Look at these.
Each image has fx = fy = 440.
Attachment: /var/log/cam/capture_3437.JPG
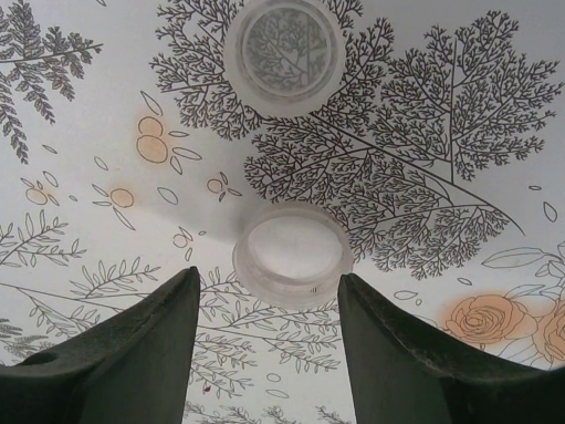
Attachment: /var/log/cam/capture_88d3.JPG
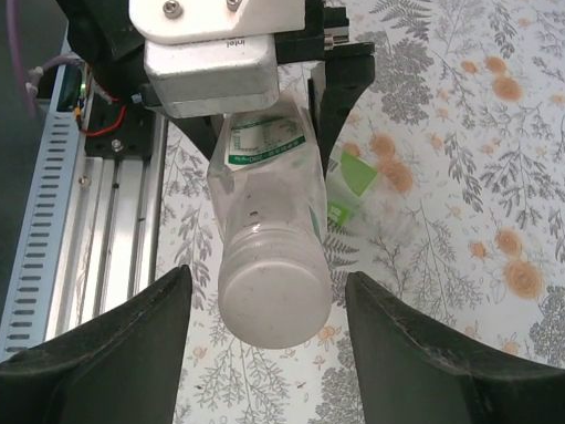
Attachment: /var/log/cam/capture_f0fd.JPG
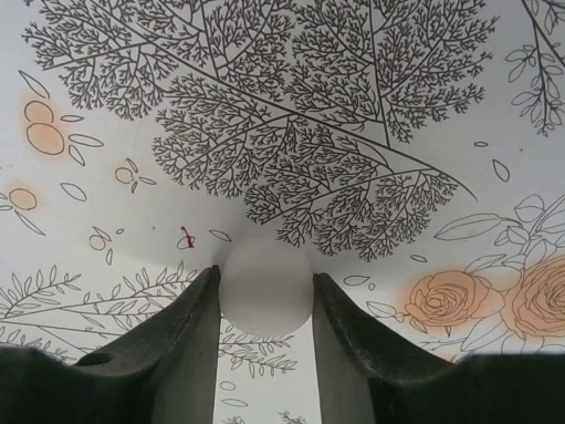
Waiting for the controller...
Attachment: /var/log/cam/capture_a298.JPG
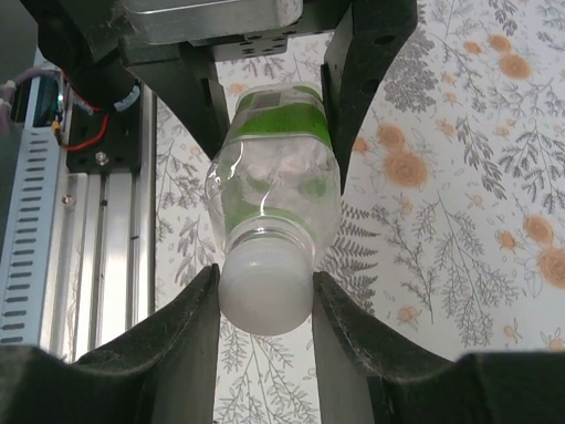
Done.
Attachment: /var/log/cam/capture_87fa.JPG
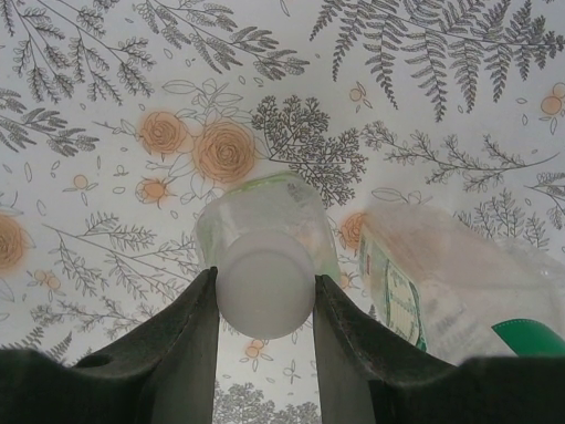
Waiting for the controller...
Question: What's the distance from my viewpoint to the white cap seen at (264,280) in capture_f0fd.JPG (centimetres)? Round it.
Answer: 14 centimeters

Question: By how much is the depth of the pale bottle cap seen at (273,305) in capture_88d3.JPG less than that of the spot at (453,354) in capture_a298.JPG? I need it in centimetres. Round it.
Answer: 22 centimeters

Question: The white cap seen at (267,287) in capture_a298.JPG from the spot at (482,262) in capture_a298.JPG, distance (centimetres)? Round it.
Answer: 34 centimeters

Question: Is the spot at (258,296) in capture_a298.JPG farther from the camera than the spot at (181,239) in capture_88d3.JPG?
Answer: No

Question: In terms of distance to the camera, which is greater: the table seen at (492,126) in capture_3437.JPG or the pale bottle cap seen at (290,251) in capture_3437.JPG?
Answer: The pale bottle cap

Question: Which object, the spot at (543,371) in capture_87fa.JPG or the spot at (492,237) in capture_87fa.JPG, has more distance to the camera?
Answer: The spot at (492,237) in capture_87fa.JPG

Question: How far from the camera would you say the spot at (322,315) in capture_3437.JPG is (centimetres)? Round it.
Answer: 18 centimeters

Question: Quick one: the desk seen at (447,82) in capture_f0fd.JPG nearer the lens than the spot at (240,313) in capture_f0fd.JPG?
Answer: Yes

